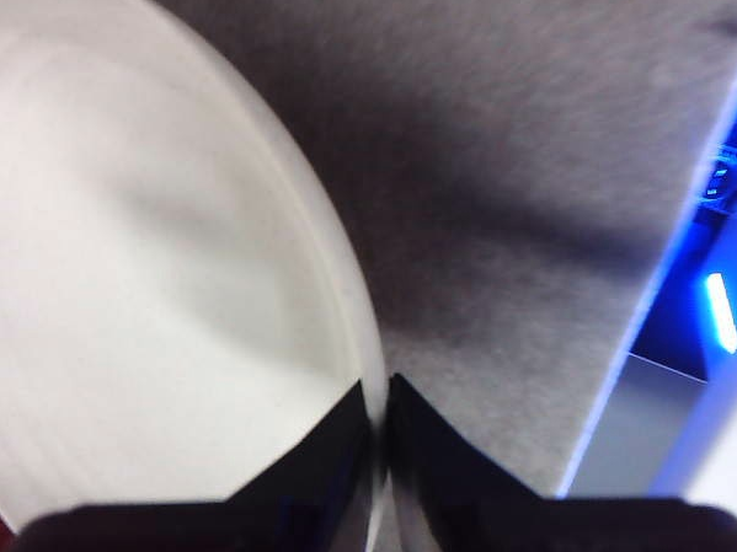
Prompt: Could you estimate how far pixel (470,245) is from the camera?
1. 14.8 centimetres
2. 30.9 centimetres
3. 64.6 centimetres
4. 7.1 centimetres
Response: 1

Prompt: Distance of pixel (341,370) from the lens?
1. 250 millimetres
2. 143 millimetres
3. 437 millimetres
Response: 2

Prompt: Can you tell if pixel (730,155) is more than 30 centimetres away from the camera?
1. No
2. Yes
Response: 1

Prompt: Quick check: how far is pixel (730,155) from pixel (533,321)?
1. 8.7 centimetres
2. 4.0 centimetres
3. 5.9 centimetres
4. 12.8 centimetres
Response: 3

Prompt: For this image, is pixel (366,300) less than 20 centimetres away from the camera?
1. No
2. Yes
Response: 2

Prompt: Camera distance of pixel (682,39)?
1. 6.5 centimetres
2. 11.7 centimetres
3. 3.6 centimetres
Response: 2

